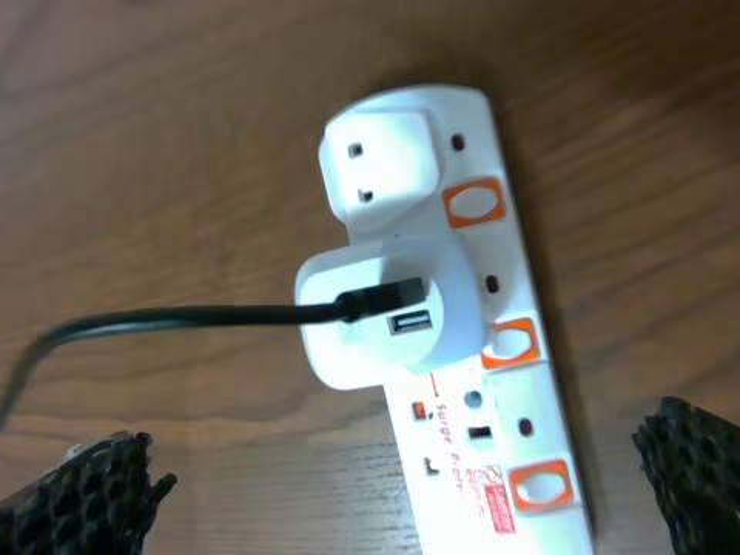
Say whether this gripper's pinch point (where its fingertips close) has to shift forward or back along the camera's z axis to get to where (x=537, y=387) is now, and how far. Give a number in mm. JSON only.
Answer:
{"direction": "forward", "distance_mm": 88}

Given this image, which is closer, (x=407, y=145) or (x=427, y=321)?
(x=427, y=321)

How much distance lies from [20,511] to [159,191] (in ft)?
0.770

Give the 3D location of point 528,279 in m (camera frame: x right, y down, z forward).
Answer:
(0.059, 0.001, 0.185)

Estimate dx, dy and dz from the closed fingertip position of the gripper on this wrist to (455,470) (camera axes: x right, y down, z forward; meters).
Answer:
(0.032, 0.041, 0.099)

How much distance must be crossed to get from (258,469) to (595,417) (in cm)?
16.9

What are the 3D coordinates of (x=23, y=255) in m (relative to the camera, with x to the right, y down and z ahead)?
(-0.225, -0.015, 0.326)

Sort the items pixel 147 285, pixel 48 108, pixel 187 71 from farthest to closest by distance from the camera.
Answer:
pixel 48 108 → pixel 147 285 → pixel 187 71

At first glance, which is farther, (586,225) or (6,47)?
(6,47)

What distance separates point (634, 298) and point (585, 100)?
0.078m

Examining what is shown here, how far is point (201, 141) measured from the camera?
263 mm

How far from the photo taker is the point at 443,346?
0.160 metres

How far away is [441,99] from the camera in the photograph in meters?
0.186

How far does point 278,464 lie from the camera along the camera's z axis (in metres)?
0.258

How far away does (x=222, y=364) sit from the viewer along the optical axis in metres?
0.268

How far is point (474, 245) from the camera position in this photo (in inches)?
7.32

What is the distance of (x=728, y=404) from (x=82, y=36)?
37.1 cm

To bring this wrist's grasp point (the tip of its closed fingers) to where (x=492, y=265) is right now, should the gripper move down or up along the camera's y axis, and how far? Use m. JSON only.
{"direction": "up", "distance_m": 0.039}

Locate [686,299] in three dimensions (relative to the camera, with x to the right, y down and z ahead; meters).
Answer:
(0.117, 0.008, 0.181)

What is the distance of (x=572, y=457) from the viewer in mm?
186

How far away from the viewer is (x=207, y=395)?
274 millimetres

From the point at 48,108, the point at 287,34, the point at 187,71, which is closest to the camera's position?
the point at 287,34

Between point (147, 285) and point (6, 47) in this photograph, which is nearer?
point (147, 285)

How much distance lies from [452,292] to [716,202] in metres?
0.105

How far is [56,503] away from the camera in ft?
0.241

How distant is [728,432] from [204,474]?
0.871 ft

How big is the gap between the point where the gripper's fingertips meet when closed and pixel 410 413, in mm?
107
